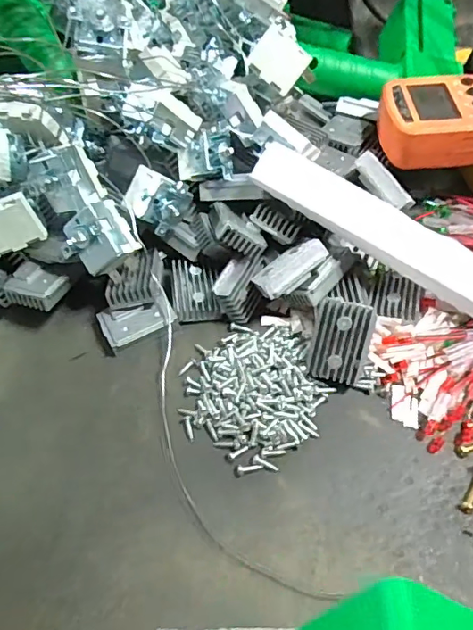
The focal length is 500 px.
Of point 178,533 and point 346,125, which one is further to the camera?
point 346,125

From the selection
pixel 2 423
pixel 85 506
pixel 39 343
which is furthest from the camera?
pixel 39 343

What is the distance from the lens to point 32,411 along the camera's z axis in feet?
0.982

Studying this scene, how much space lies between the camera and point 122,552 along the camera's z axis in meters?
0.251

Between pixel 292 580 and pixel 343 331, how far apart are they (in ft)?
0.427

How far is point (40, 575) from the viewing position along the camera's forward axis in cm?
24.3

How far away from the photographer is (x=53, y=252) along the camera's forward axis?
31.3cm

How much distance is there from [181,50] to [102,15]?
0.354ft

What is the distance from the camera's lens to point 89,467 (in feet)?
0.905

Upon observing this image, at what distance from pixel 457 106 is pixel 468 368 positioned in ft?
0.601

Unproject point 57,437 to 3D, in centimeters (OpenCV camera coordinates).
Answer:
(-10.3, 7.1, 29.1)

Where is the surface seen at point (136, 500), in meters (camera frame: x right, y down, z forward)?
(-0.052, 0.097, 0.265)

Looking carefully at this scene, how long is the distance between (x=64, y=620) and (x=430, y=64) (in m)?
0.449

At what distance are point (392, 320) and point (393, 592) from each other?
8.71 inches

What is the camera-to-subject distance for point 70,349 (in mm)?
325

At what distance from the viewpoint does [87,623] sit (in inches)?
9.17

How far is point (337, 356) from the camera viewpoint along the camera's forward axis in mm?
289

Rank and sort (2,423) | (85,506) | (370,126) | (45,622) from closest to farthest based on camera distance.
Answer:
(45,622), (85,506), (2,423), (370,126)

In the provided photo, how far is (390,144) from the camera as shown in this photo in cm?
35.2

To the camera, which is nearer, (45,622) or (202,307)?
(45,622)

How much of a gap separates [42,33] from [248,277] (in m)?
0.243

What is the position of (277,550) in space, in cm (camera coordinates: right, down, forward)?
(2.0, 11.4, 24.5)

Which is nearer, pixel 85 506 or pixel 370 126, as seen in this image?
pixel 85 506
